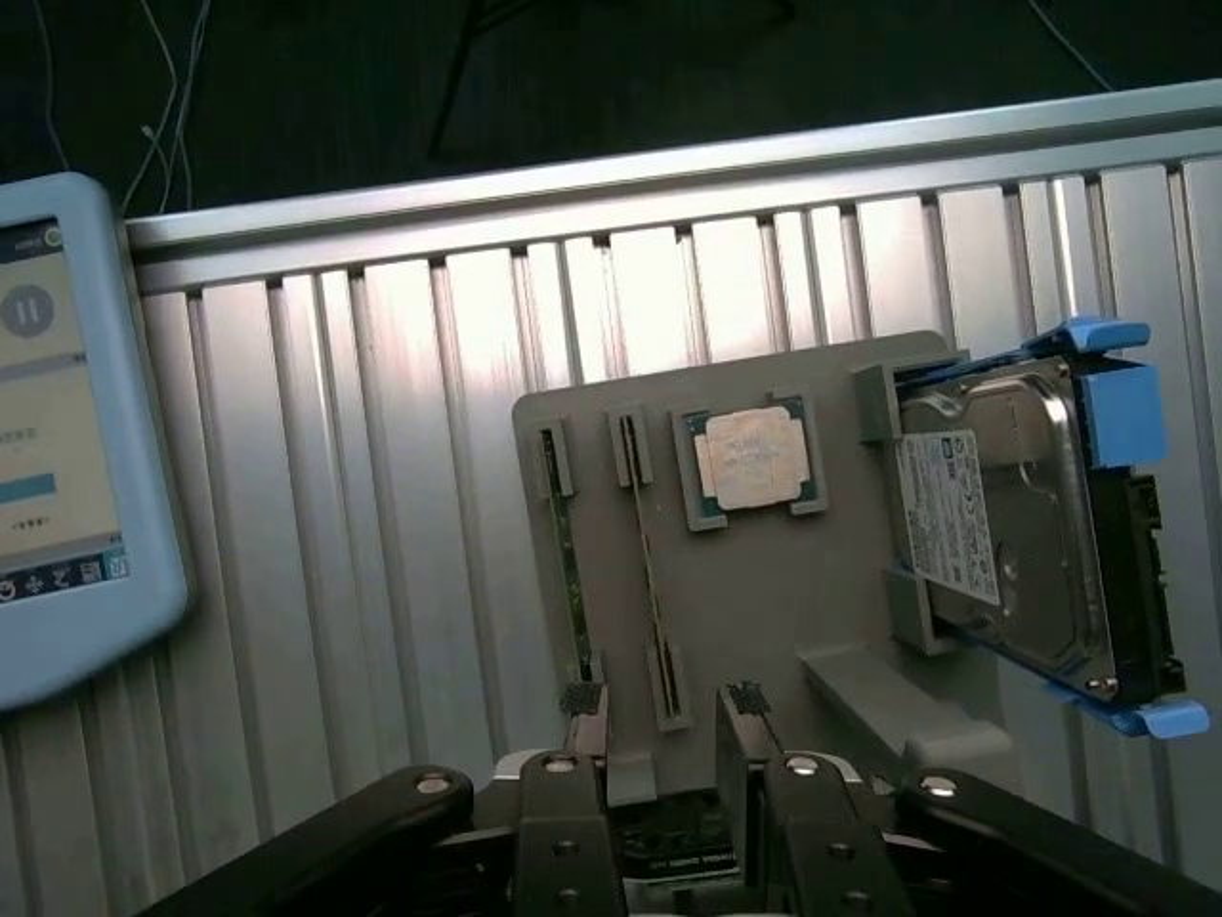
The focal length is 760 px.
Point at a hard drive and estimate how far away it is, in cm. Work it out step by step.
Position in the image: (1033, 535)
Edge pixels: (1012, 364), (1047, 676)
Apparent size = √((1047 − 1012)² + (676 − 364)²) = 314 px
Actual size ≈ 9.9 cm
Distance = focal length × actual size ÷ apparent size = 760 × 9.9 ÷ 314 = 24.0 cm
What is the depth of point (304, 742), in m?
0.365
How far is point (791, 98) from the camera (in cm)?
116.3
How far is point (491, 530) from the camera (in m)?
0.364
